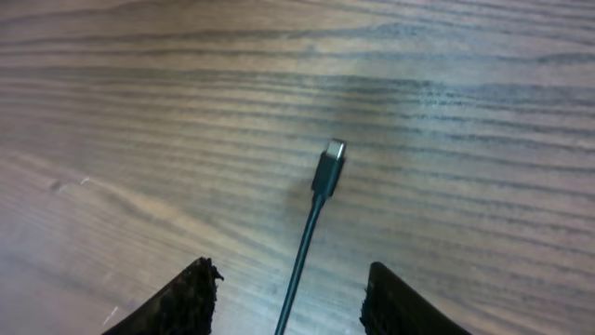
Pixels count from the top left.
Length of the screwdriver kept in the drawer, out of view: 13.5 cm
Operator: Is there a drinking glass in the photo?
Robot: No, there is no drinking glass in the photo.
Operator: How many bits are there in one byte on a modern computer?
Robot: Eight bits
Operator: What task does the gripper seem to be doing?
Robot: It seems to be reaching to pick up a black cable.
Operator: Does the camera see the spot at pixel x=472, y=24 at a greater distance than the spot at pixel x=91, y=62?
Robot: No
Operator: I want to know how far the spot at pixel x=270, y=315 is from the camera. Report lengths in centimetres.
Robot: 17.2 centimetres
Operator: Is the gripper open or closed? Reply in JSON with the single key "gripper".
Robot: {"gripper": "open"}
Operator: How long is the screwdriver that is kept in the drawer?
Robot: The screwdriver in the drawer is 13.5 cm long.
